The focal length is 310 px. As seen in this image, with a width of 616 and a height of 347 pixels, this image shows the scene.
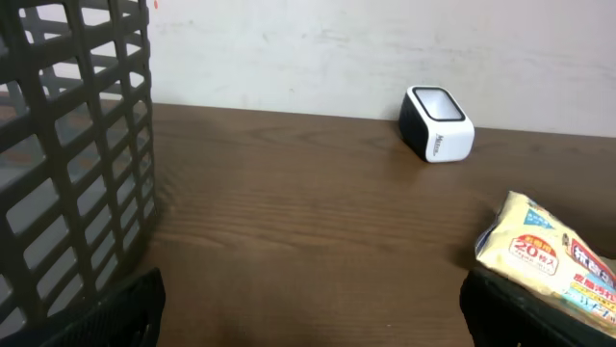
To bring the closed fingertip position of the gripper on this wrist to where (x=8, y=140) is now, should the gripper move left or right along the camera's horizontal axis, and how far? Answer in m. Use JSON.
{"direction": "left", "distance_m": 0.113}

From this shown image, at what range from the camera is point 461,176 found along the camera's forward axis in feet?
1.57

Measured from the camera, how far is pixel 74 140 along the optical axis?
15.3 cm

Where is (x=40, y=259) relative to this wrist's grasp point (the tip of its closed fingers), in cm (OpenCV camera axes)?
(-12.6, 0.6, 5.0)

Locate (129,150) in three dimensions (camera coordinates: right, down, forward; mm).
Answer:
(-128, -17, 220)

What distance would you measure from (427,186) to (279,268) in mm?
258

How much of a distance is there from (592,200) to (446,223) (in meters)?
0.27

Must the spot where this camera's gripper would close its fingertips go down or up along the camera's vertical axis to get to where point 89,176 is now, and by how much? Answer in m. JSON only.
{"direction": "up", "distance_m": 0.032}

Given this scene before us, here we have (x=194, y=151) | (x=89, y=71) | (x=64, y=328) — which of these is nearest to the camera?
(x=64, y=328)

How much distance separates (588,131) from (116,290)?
2.954 ft

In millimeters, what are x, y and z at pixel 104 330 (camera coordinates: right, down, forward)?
(-49, 37, 73)

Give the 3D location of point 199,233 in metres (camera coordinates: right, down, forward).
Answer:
(-0.114, 0.061, 0.322)

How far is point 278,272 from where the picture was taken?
294 mm

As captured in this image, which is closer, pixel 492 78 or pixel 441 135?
pixel 441 135

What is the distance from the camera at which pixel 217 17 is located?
20.18 inches

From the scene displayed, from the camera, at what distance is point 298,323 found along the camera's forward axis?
25.5 centimetres

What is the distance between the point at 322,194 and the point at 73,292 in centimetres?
27.6

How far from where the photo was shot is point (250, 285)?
0.912 ft

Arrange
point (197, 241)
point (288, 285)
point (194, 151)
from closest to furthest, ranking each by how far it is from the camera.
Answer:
point (288, 285)
point (197, 241)
point (194, 151)

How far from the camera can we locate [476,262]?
0.33 meters

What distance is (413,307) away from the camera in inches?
10.95

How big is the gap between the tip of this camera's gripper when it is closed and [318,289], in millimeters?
201

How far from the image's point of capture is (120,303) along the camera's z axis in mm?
79

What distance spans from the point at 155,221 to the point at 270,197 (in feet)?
0.43

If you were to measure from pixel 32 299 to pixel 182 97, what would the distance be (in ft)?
1.62

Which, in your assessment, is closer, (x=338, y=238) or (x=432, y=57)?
(x=338, y=238)

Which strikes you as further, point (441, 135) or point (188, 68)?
point (188, 68)
